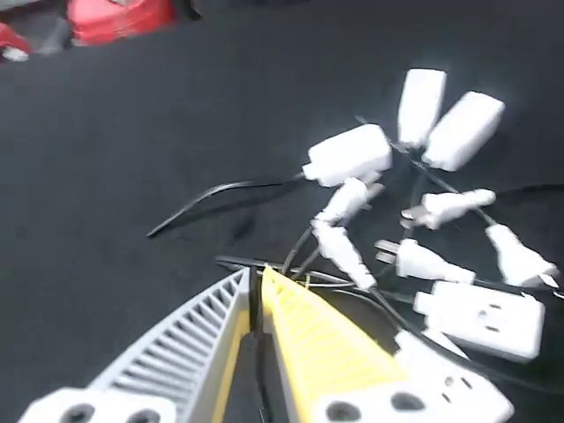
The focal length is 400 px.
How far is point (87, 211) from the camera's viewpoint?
299 mm

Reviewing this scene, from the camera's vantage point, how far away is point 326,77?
0.299 m

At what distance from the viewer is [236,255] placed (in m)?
0.259

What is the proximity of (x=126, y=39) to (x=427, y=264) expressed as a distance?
0.322 meters

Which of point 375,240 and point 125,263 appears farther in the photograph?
point 125,263

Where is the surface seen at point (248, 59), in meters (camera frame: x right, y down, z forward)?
(-0.020, -0.119, 0.324)

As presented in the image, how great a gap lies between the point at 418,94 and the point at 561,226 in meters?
0.110

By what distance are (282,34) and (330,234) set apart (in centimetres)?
18.2

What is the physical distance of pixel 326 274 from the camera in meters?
0.240

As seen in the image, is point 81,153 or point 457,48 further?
point 81,153

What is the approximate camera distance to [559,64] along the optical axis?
0.861ft

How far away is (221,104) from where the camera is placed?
0.311 metres

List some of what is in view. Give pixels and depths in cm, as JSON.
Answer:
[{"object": "sockets", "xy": [479, 319], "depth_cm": 19.3}]

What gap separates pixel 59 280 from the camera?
0.927 feet

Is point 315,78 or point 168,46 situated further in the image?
point 168,46

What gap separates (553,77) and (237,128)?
21.4 centimetres

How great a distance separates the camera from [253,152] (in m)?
0.287

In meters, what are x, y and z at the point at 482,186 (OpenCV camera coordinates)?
(0.126, -0.012, 0.242)
